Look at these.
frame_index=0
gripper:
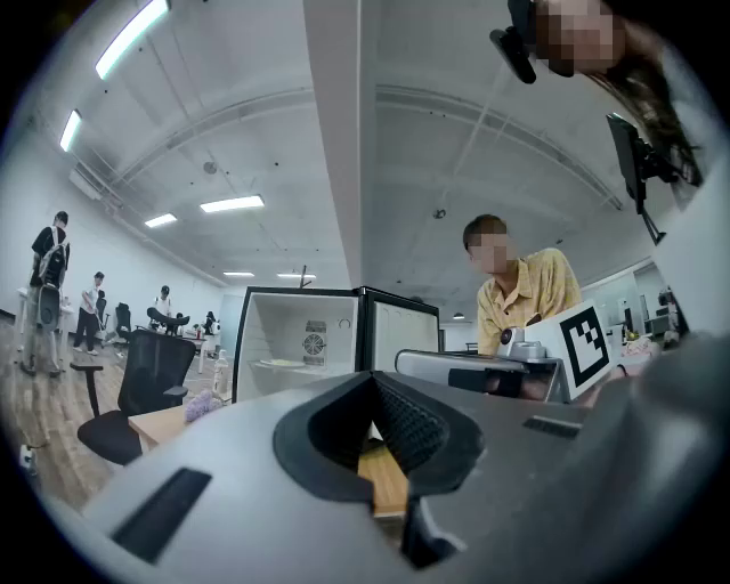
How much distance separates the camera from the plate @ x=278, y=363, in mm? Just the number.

505

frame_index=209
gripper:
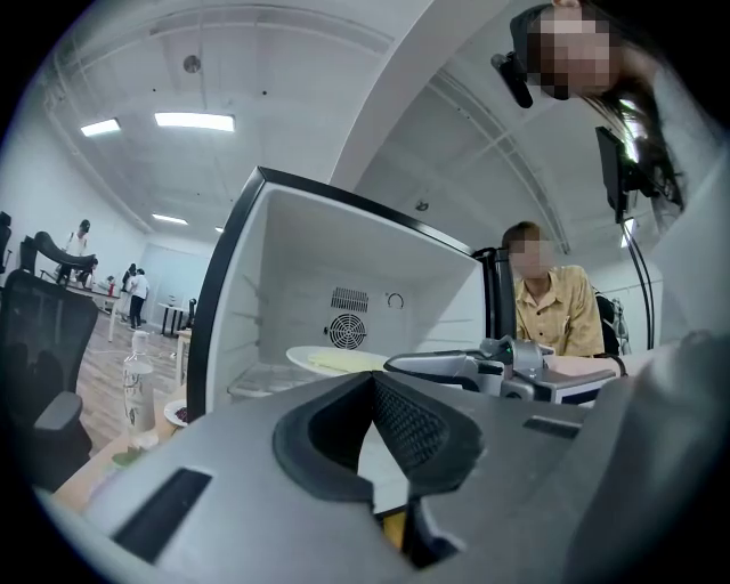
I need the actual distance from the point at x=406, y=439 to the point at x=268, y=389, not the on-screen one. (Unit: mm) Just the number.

170

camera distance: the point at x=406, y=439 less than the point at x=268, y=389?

yes

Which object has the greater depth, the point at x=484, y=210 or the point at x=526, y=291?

point at x=484, y=210

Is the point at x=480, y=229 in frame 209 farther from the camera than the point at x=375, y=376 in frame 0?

yes

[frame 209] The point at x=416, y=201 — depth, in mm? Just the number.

2922

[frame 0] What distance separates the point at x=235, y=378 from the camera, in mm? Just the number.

436

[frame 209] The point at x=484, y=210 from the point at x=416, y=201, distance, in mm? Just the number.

1377

